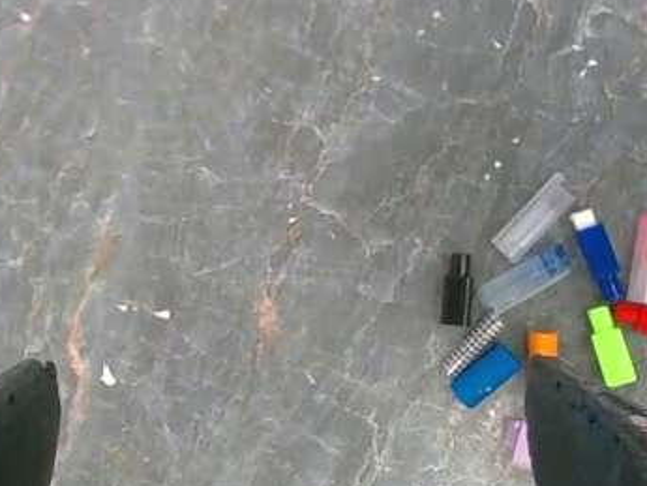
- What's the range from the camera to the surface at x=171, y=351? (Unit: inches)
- 16.5 inches.
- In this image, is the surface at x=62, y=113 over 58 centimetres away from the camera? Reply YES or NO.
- NO.
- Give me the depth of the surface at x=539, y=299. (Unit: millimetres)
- 372 millimetres.
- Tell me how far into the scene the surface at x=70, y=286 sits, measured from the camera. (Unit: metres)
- 0.438 metres.
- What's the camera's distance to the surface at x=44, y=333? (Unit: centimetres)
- 44.1 centimetres.
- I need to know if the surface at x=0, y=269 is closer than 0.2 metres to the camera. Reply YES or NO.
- NO.
